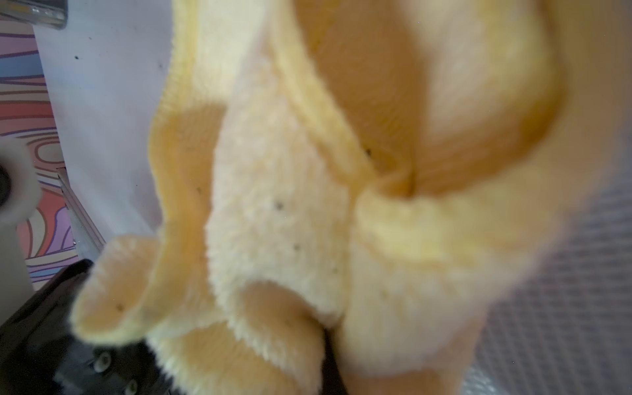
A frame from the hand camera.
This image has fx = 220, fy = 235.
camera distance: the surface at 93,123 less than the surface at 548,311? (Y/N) N
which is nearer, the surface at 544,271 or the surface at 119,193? surface at 544,271
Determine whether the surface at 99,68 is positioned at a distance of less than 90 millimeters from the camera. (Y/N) N
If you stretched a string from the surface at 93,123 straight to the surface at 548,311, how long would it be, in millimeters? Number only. 336
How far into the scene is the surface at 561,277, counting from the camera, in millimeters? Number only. 58
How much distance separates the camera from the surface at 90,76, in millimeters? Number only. 196
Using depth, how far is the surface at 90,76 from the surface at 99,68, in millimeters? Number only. 27
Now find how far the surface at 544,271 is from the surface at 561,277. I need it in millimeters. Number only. 4
